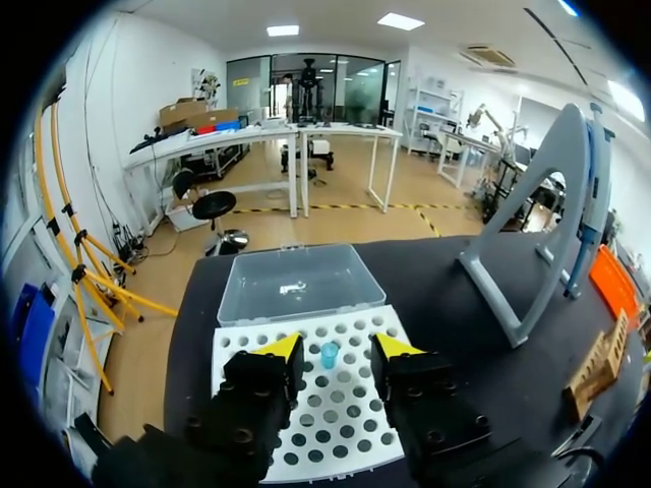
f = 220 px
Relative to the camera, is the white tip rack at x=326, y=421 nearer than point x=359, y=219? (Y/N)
Y
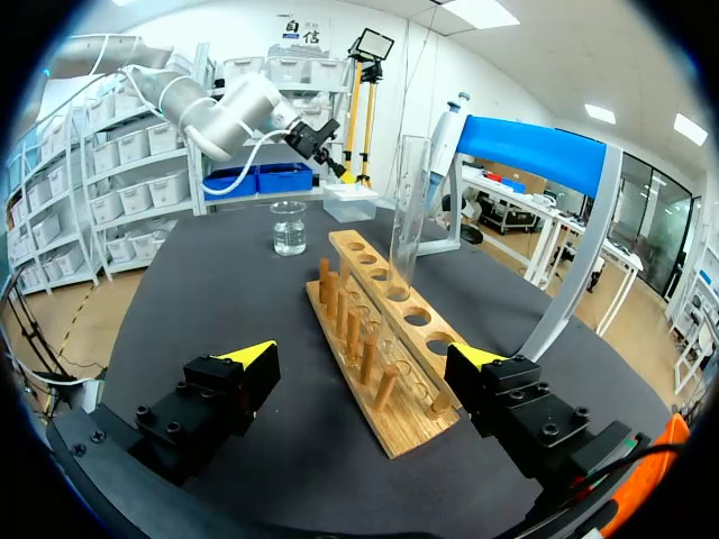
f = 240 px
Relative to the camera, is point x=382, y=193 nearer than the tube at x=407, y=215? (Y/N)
N
